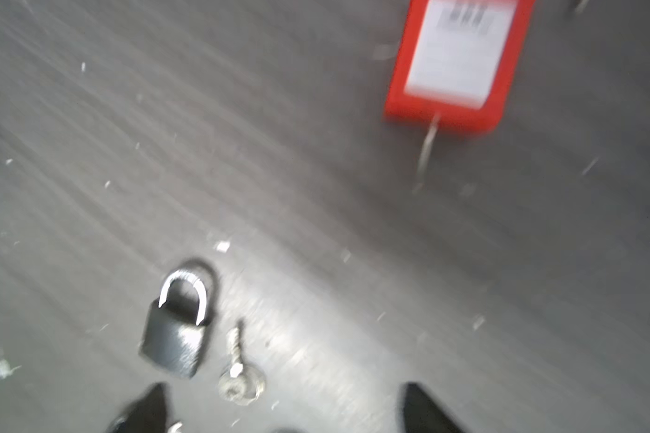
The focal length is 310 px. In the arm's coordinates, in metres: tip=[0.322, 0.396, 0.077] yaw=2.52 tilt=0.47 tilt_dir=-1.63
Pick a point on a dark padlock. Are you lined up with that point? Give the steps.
Dark padlock: at (173, 347)
Going straight down, the gripper lands at: (316, 319)
Error right in the image ≈ -0.071 m
Error up in the image ≈ -0.016 m
Image right, in the arm's axes = (cos(yaw), sin(yaw)) = (cos(2.52), sin(2.52)) = (-0.813, 0.582)
Image up, in the arm's axes = (-sin(yaw), cos(yaw)) = (-0.582, -0.813)
Move = error right × image right + error up × image up = -0.071 × (-0.813, 0.582) + (-0.016) × (-0.582, -0.813) = (0.067, -0.028) m
Goal = tip + move = (0.322, 0.396) + (0.067, -0.028) = (0.389, 0.368) m
Length of the move = √(0.067² + (-0.028)²) = 0.073 m
Lined up (within 0.02 m)? 0.073 ≥ 0.02, so no
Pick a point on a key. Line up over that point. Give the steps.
Key: at (241, 382)
Going straight down, the gripper lands at: (316, 319)
Error right in the image ≈ -0.040 m
Error up in the image ≈ -0.036 m
Image right, in the arm's axes = (cos(yaw), sin(yaw)) = (cos(2.52), sin(2.52)) = (-0.813, 0.582)
Image up, in the arm's axes = (-sin(yaw), cos(yaw)) = (-0.582, -0.813)
Move = error right × image right + error up × image up = -0.040 × (-0.813, 0.582) + (-0.036) × (-0.582, -0.813) = (0.053, 0.006) m
Goal = tip + move = (0.322, 0.396) + (0.053, 0.006) = (0.375, 0.402) m
Length of the move = √(0.053² + 0.006²) = 0.053 m
Lined up before the move (within 0.02 m)? 0.053 ≥ 0.02, so no
